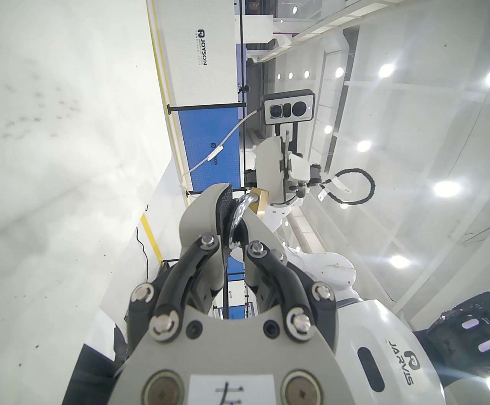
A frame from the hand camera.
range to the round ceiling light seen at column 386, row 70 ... 3440 mm
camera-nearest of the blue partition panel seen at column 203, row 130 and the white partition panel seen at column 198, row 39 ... The white partition panel
